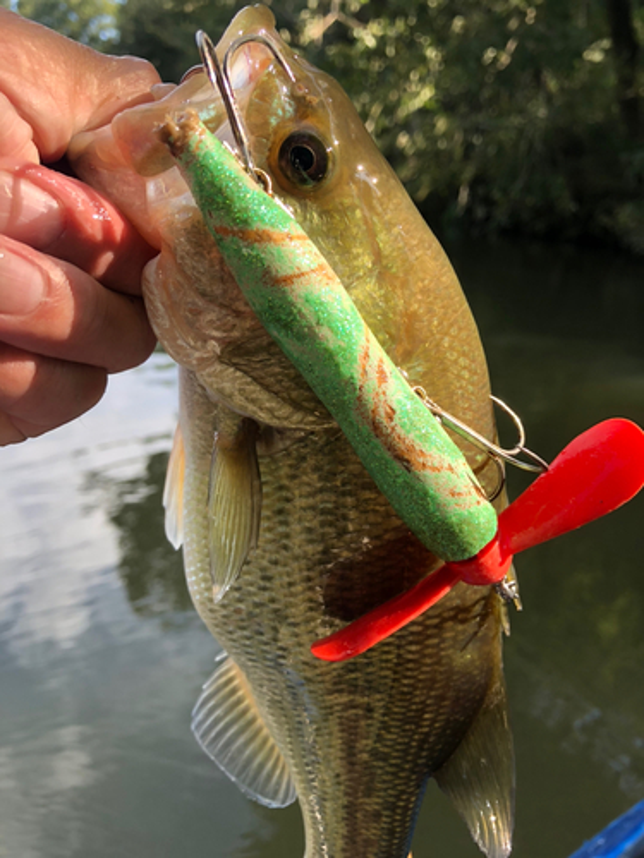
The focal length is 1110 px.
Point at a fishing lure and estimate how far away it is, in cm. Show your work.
Pixel: (335, 347)
Opposite edges: (174, 120), (476, 553)
Span in pixels = √((476 - 174)² + (553 - 120)²) = 528 px
Actual span ≈ 10.5 cm
Distance from the camera = focal length · actual span / span in pixels = 1110 · 10.5 / 528 = 22.1 cm
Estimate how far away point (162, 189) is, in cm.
24.6
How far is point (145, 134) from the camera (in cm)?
23.6
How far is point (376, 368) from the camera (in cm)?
22.3
